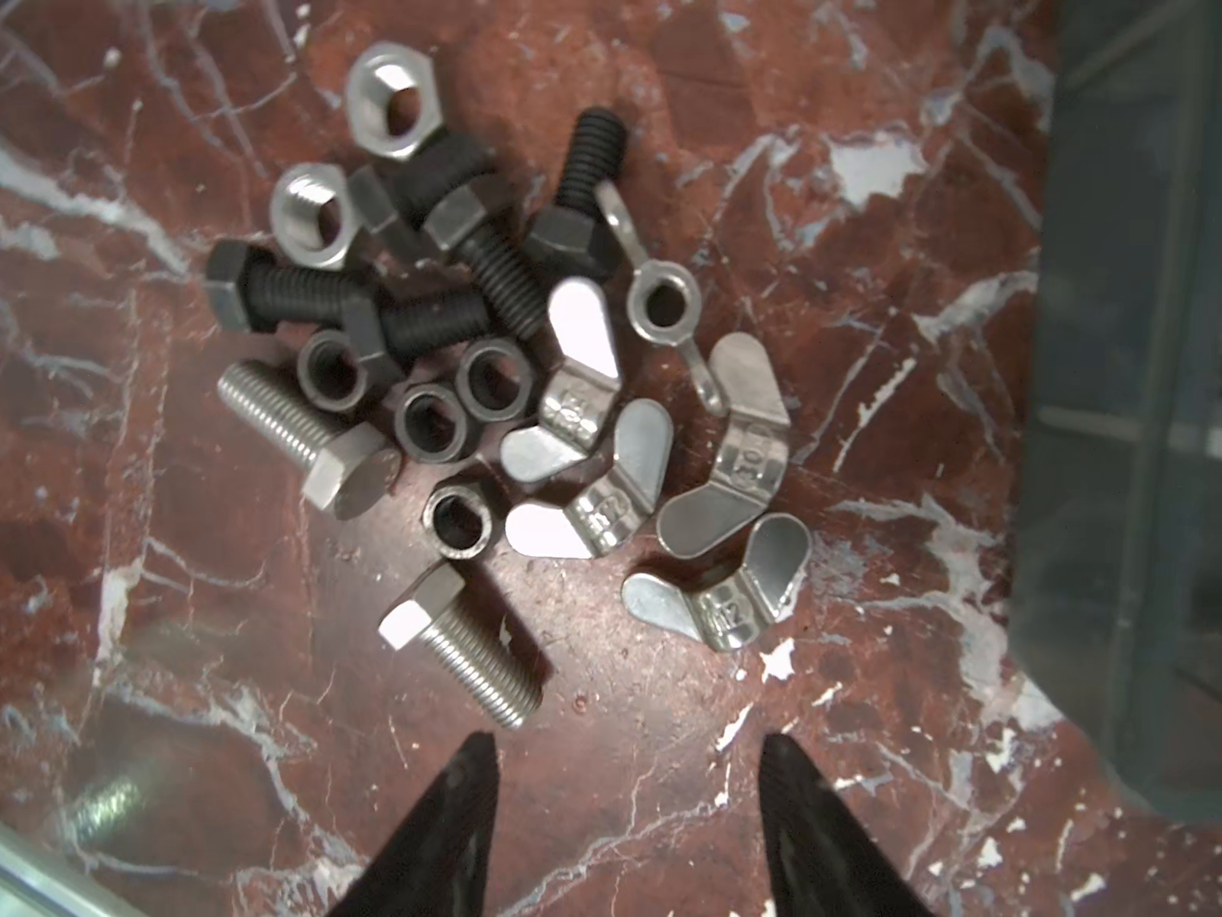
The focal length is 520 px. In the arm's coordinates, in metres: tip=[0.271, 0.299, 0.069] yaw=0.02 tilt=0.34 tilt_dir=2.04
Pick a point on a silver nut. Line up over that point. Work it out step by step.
Silver nut: pixel (393, 68)
Where the gripper would land: (646, 618)
Gap right in the image ≈ -0.061 m
Gap up in the image ≈ 0.134 m
Image right, in the arm's axes = (cos(yaw), sin(yaw)) = (cos(0.02), sin(0.02)) = (1.000, 0.020)
Image up, in the arm's axes = (-sin(yaw), cos(yaw)) = (-0.020, 1.000)
Move = gap right · image right + gap up · image up = -0.061 · (1.000, 0.020) + 0.134 · (-0.020, 1.000) = (-0.064, 0.133) m
Goal = tip + move = (0.271, 0.299) + (-0.064, 0.133) = (0.207, 0.432) m
Length of the move = √((-0.064)² + 0.133²) = 0.148 m
Already lined up (within 0.02 m)? 0.148 ≥ 0.02, so no
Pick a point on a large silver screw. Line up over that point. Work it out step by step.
Large silver screw: pixel (347, 460)
Where the gripper would land: (646, 618)
Gap right in the image ≈ -0.075 m
Gap up in the image ≈ 0.045 m
Image right, in the arm's axes = (cos(yaw), sin(yaw)) = (cos(0.02), sin(0.02)) = (1.000, 0.020)
Image up, in the arm's axes = (-sin(yaw), cos(yaw)) = (-0.020, 1.000)
Move = gap right · image right + gap up · image up = -0.075 · (1.000, 0.020) + 0.045 · (-0.020, 1.000) = (-0.076, 0.043) m
Goal = tip + move = (0.271, 0.299) + (-0.076, 0.043) = (0.195, 0.342) m
Length of the move = √((-0.076)² + 0.043²) = 0.087 m
Already lined up (within 0.02 m)? 0.087 ≥ 0.02, so no
